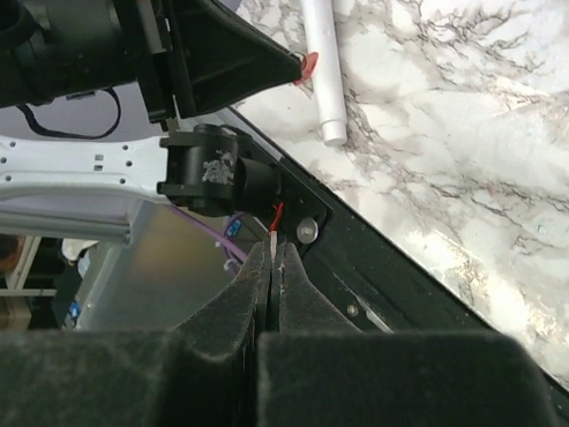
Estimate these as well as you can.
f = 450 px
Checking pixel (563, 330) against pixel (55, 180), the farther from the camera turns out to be pixel (55, 180).
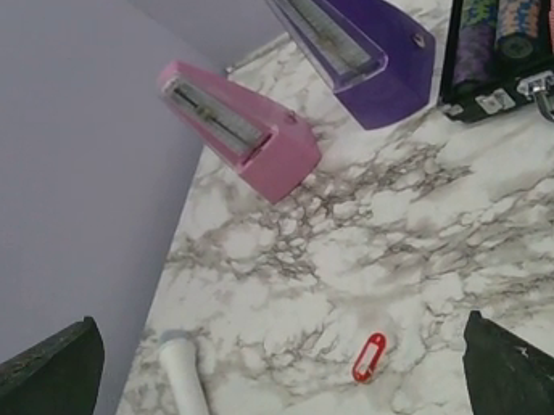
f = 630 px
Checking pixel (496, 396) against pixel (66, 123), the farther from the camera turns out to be pixel (66, 123).
